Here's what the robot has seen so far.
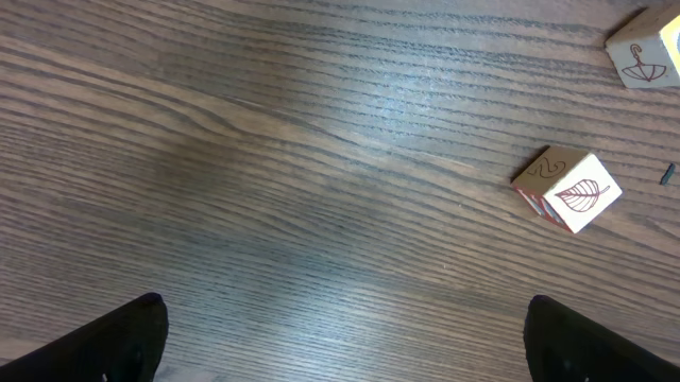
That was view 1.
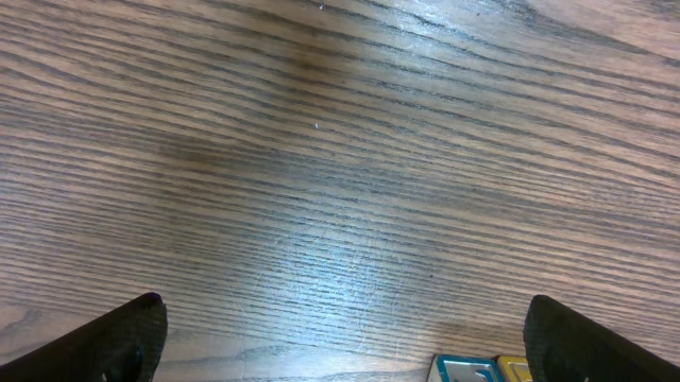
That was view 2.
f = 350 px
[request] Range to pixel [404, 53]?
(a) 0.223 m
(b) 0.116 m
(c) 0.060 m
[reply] b
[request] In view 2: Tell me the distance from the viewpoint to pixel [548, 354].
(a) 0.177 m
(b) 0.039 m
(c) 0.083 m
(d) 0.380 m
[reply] c
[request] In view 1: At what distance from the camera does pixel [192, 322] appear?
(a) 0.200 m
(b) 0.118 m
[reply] a
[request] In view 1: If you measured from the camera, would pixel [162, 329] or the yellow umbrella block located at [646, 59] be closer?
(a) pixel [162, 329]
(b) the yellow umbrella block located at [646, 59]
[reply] a
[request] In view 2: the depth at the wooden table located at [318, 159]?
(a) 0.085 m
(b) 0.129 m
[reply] b
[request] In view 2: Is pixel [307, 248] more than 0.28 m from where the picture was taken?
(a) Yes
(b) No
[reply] b
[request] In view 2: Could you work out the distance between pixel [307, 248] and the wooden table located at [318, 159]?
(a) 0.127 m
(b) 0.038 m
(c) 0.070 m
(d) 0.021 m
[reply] b
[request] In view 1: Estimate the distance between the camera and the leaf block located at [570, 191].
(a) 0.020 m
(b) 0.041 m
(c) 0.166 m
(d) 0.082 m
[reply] c
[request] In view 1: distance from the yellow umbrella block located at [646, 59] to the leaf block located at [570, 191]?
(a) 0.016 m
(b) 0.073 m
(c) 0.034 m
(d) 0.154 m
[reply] b
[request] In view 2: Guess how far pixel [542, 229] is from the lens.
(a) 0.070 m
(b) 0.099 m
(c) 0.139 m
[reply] c
